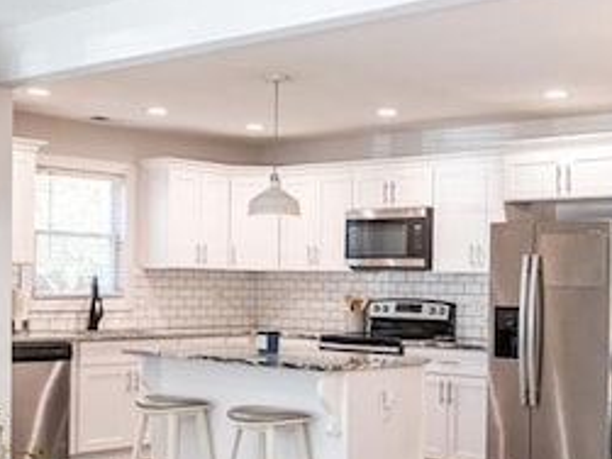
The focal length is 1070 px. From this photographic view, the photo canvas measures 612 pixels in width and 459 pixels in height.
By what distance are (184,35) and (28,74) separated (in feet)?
3.63

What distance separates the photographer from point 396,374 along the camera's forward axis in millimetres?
5604

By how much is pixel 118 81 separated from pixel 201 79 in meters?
0.53

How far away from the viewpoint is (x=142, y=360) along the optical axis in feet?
21.8

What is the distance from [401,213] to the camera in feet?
25.3

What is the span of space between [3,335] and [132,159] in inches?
131

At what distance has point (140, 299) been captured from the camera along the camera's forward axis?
27.7ft

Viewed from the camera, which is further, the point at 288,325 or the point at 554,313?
the point at 288,325

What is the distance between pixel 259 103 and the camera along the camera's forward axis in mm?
7176

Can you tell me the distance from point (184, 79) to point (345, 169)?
2153 millimetres

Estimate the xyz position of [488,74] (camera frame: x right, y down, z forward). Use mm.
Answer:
(1010, -848, 5914)

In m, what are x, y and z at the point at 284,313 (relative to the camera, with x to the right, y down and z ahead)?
(-0.18, 0.72, 9.10)

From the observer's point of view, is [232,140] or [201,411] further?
[232,140]

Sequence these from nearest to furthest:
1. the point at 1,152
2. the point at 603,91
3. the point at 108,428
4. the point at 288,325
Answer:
the point at 1,152
the point at 603,91
the point at 108,428
the point at 288,325

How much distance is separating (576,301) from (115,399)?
3299 mm

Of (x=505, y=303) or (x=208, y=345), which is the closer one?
(x=505, y=303)

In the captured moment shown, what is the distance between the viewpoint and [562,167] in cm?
682

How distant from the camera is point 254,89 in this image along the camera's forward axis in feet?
21.7

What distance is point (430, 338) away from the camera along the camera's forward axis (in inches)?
307

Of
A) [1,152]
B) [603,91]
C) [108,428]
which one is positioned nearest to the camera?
[1,152]

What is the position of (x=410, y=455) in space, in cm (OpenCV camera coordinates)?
(57, 123, 573)

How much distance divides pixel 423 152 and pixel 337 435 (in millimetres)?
3357

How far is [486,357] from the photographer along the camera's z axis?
7010 millimetres
